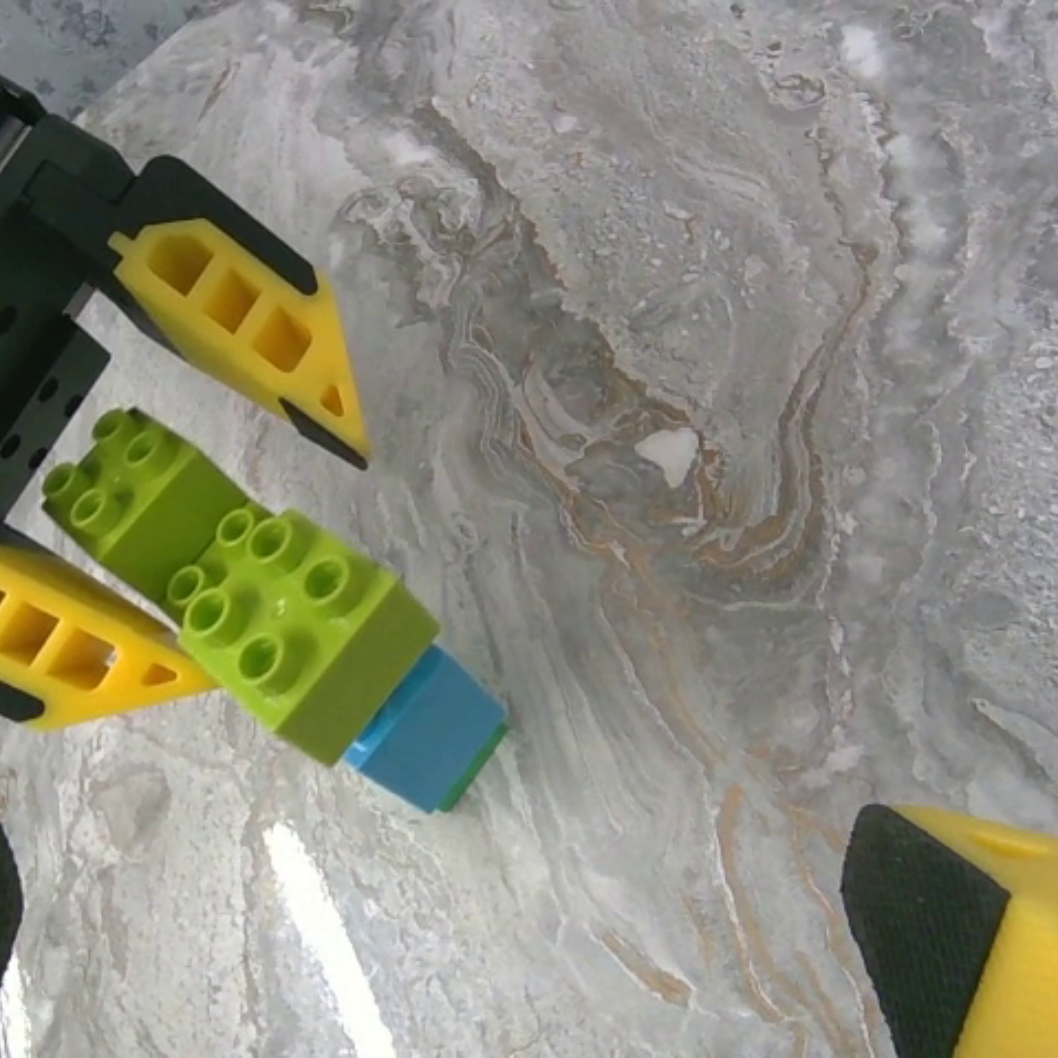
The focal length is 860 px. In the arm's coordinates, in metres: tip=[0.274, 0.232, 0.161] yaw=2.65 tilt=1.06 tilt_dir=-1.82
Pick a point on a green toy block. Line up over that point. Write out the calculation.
Green toy block: pixel (289, 607)
Spot straight below the gripper: (674, 973)
Error right in the picture ≈ -0.035 m
Error up in the picture ≈ 0.049 m
Picture right, in the arm's axes = (cos(yaw), sin(yaw)) = (cos(2.65), sin(2.65)) = (-0.882, 0.472)
Picture up, in the arm's axes = (-sin(yaw), cos(yaw)) = (-0.472, -0.882)
Move = error right * picture right + error up * picture up = -0.035 * (-0.882, 0.472) + 0.049 * (-0.472, -0.882) = (0.008, -0.060) m
Target = tip + move = (0.274, 0.232) + (0.008, -0.060) = (0.282, 0.172) m
Distance to move = sqrt(0.008^2 + (-0.060)^2) = 0.061 m
Lined up already (within 0.02 m)? 0.061 >= 0.02, so no
